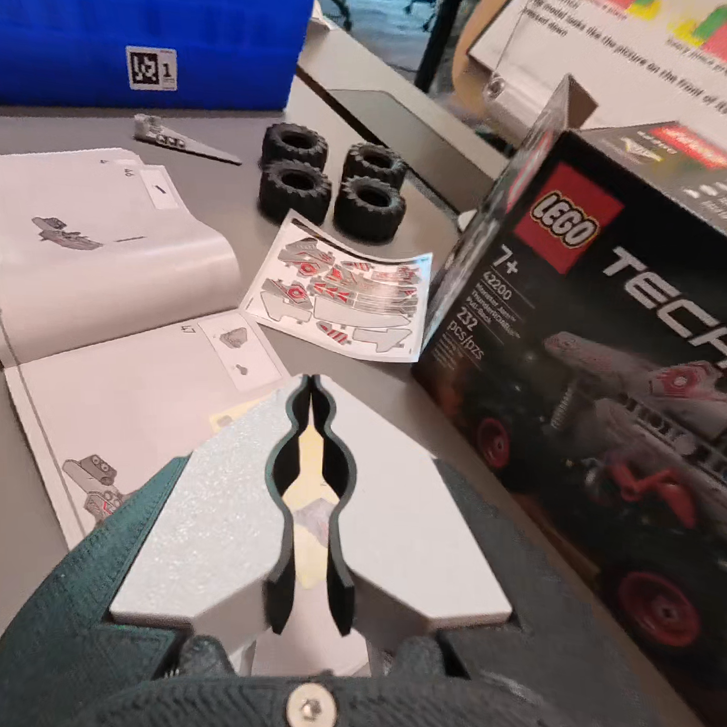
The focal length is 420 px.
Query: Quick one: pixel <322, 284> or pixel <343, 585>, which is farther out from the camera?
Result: Pixel <322, 284>.
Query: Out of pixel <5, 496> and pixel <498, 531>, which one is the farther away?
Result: Pixel <5, 496>.
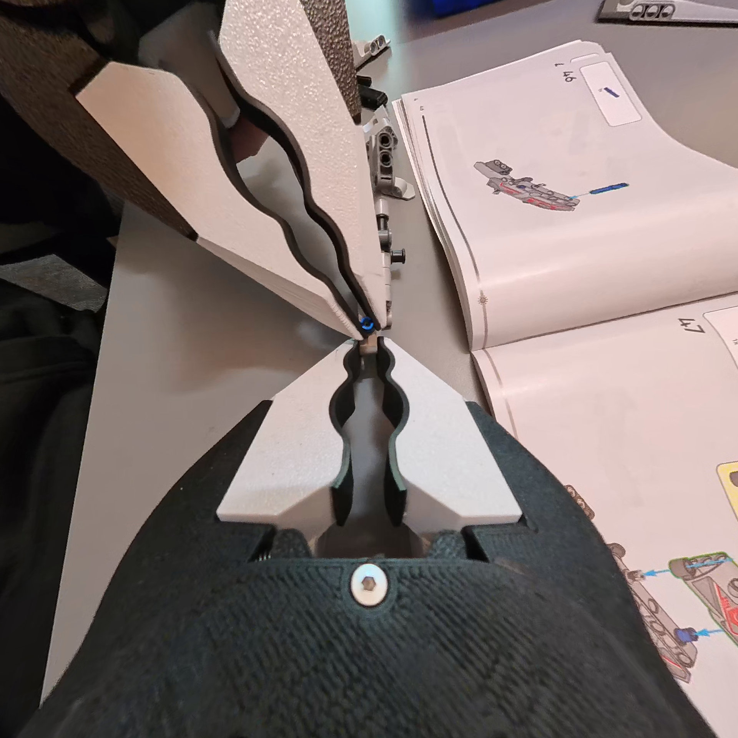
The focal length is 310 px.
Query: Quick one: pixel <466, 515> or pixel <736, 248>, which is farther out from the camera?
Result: Pixel <736, 248>.
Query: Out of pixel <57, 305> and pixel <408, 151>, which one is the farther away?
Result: Pixel <57, 305>.
